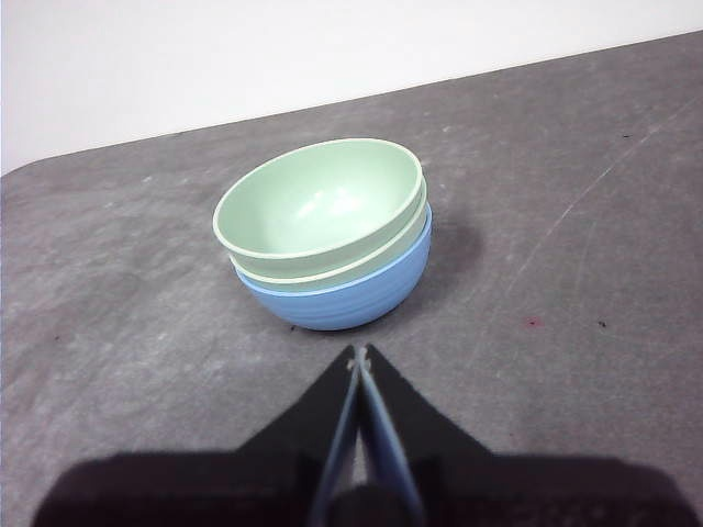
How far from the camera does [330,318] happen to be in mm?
297

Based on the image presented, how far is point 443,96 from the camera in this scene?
672mm

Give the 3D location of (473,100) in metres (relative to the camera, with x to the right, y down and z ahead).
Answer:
(0.143, -0.203, 0.624)

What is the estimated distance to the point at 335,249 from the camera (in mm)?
262

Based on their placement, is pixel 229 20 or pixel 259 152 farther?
pixel 229 20

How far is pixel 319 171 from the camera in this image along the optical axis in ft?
1.210

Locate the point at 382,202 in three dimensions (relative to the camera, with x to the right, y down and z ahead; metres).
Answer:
(0.016, -0.043, 0.361)

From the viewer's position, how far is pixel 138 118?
86.0 cm

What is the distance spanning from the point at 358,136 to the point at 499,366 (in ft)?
1.383

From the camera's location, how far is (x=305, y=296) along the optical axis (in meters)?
0.282

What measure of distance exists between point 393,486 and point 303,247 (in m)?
0.296

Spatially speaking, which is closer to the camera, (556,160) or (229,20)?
(556,160)

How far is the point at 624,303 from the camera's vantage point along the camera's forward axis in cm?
28.7

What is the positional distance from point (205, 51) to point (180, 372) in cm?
59.6

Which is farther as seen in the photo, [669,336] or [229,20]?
[229,20]

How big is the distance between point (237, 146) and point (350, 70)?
0.668 feet

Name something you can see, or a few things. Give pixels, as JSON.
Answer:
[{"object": "stacked bowls", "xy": [324, 236]}]

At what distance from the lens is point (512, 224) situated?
0.381 metres
